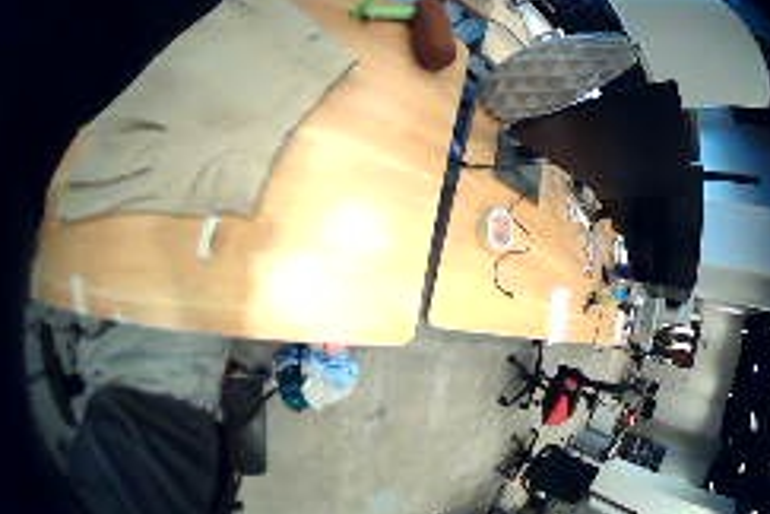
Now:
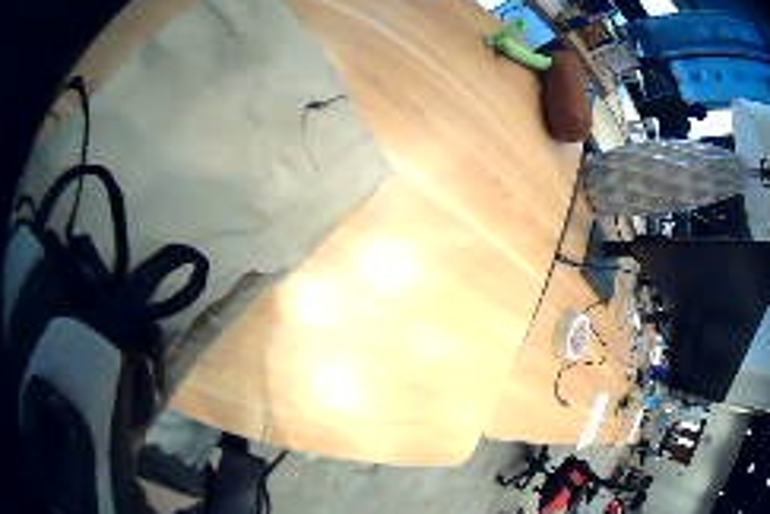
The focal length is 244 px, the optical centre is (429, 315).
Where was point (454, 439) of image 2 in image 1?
[392, 318]
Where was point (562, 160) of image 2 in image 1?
[439, 84]
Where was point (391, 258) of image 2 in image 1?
[300, 187]
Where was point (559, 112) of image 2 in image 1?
[428, 48]
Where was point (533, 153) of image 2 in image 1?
[409, 85]
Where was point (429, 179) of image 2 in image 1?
[317, 129]
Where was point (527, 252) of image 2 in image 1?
[417, 160]
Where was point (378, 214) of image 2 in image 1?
[285, 162]
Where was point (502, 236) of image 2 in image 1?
[389, 154]
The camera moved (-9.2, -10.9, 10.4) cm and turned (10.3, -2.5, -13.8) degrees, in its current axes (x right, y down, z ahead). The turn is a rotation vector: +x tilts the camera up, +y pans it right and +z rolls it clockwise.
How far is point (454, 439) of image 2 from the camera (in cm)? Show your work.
In image 1: (392, 318)
Lens distortion: too large to triangulate
Estimated depth ≈ 31.8 cm
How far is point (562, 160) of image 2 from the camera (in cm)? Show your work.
In image 1: (439, 84)
Lens distortion: too large to triangulate
Estimated depth ≈ 38.4 cm
